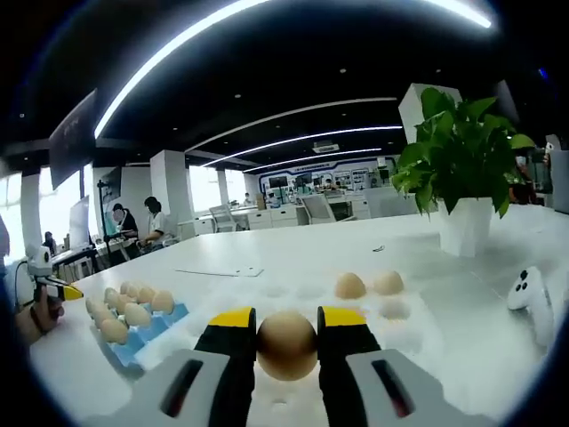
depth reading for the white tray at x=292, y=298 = 0.2 m
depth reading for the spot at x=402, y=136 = 4.2 m
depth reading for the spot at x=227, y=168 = 5.5 m
